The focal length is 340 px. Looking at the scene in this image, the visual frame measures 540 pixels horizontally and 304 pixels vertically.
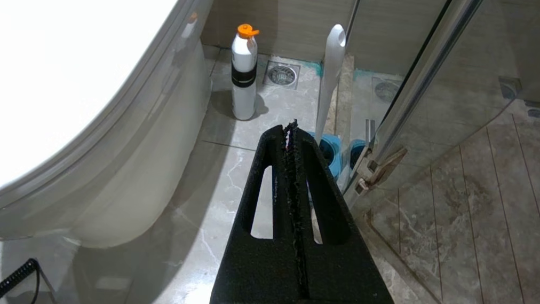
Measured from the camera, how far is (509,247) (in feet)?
2.43

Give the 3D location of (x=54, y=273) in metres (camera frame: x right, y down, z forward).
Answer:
(-0.429, 0.240, 0.653)

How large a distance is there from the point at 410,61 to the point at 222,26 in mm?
720

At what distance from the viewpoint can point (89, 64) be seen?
1.282 feet

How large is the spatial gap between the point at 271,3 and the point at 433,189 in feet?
2.01

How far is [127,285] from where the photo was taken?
651 mm

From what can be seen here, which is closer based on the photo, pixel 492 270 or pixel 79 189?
pixel 79 189

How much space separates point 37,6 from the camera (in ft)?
1.45

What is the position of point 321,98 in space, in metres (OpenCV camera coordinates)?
(0.078, -0.085, 0.556)

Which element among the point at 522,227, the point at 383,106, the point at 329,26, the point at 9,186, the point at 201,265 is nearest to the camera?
the point at 9,186

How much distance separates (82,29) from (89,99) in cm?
12.1

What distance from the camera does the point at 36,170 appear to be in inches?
12.62

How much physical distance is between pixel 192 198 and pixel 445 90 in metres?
0.55

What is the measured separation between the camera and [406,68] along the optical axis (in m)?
0.41

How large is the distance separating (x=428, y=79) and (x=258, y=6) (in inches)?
27.23

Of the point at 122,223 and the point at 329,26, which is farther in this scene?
the point at 329,26

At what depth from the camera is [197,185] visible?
775mm

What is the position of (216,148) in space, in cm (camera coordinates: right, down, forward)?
(-13.4, -0.9, 83.2)

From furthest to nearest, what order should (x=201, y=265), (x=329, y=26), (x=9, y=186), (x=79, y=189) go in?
(x=329, y=26) > (x=201, y=265) > (x=79, y=189) > (x=9, y=186)

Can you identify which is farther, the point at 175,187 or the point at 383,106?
the point at 175,187

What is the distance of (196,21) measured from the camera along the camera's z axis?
0.54 meters

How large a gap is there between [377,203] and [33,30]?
689mm

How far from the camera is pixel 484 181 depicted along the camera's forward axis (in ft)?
2.73
